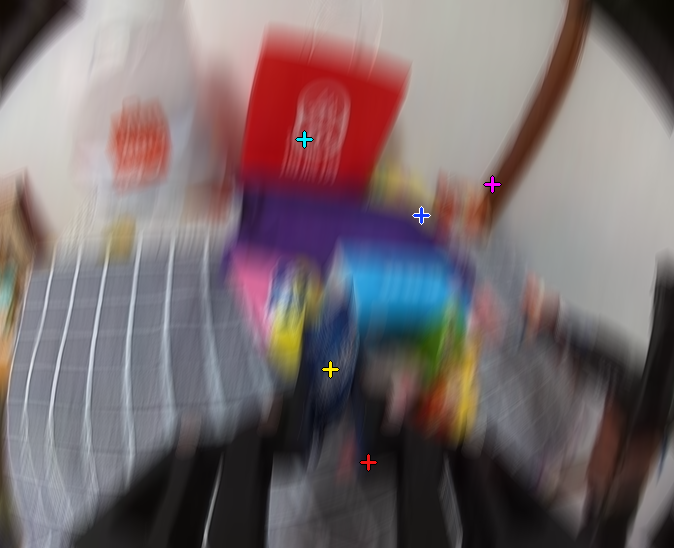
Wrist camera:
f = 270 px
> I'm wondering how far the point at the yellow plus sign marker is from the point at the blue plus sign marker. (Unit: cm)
About 46.2 cm
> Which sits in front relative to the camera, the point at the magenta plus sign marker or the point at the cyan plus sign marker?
The point at the cyan plus sign marker
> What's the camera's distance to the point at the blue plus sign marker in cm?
About 49.4 cm
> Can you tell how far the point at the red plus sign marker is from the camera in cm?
About 6.1 cm
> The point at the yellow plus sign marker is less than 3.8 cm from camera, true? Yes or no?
No
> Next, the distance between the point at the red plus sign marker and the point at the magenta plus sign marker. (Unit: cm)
About 83.0 cm
